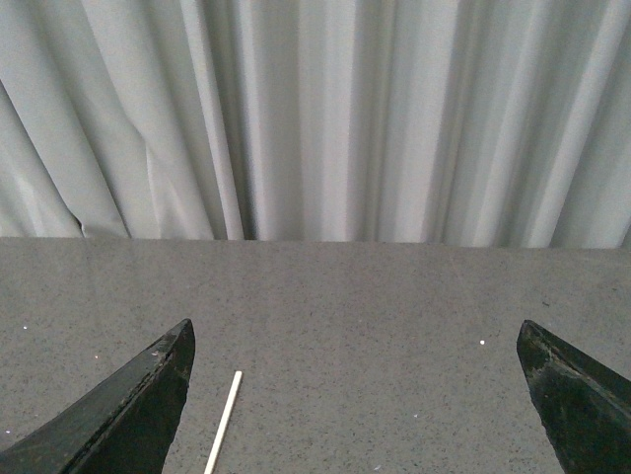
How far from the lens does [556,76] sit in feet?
1.90

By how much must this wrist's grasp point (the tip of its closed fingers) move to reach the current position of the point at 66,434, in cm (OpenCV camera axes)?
(-4.8, 0.8, -3.8)

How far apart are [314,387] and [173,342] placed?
0.37 meters

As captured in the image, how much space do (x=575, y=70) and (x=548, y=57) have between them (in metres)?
0.04

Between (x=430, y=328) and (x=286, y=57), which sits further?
(x=286, y=57)

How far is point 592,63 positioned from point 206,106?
547 mm

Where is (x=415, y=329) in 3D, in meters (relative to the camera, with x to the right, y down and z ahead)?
(0.128, 0.112, 0.503)

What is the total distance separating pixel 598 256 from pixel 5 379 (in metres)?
0.86

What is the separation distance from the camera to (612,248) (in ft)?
2.21

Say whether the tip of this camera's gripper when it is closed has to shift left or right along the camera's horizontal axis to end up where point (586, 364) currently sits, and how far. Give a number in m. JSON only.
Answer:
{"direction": "right", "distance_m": 0.048}

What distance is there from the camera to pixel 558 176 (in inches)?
24.44

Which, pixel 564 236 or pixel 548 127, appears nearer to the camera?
pixel 548 127

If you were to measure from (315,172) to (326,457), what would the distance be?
0.46m

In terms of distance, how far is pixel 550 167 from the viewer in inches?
24.59

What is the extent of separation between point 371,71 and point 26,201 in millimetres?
626

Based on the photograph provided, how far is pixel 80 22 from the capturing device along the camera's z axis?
1.798 feet

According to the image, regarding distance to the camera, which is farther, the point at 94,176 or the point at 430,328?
the point at 94,176

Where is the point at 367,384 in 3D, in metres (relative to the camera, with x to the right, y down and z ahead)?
(0.056, 0.157, 0.430)

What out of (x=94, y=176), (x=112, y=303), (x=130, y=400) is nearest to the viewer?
(x=130, y=400)

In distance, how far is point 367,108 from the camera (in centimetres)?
61.6

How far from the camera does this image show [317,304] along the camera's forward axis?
54.5 centimetres

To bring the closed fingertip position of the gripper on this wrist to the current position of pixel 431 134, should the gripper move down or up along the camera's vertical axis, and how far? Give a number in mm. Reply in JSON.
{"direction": "up", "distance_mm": 188}

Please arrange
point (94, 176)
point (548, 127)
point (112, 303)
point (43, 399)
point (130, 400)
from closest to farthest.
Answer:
1. point (130, 400)
2. point (43, 399)
3. point (112, 303)
4. point (548, 127)
5. point (94, 176)

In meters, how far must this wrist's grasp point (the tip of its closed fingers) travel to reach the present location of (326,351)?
0.39

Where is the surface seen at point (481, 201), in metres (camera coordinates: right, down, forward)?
(0.280, -0.067, 0.663)

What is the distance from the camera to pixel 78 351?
0.48 m

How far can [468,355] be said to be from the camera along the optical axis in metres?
0.46
